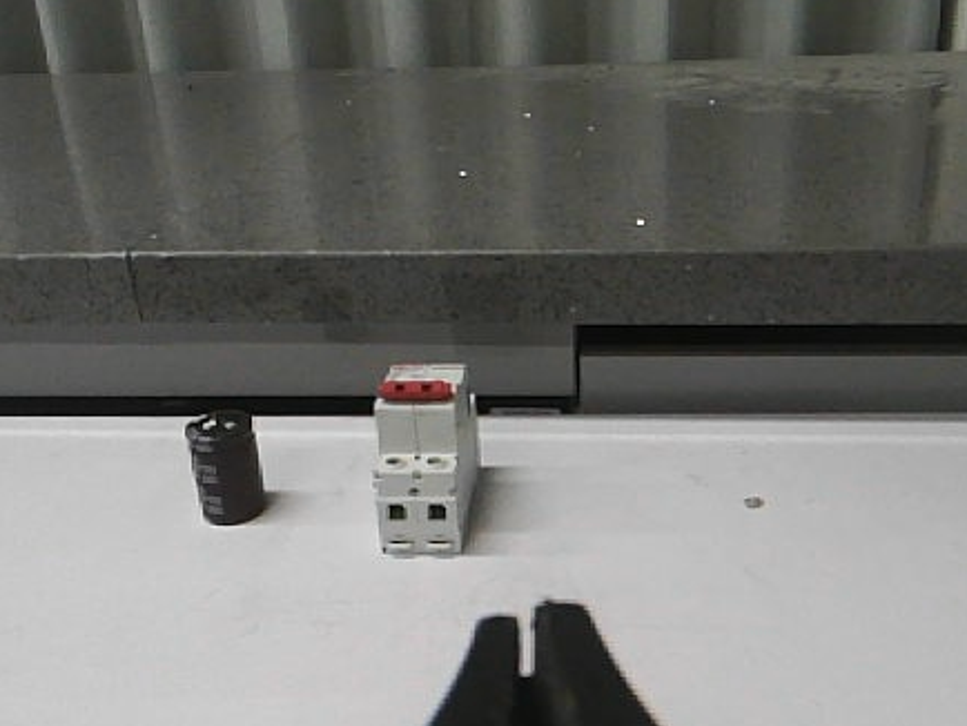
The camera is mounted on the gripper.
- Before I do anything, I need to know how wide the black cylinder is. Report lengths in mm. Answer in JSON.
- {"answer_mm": 28}
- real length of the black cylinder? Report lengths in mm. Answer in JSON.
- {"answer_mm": 51}
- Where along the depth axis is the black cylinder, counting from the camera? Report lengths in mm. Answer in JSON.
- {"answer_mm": 492}
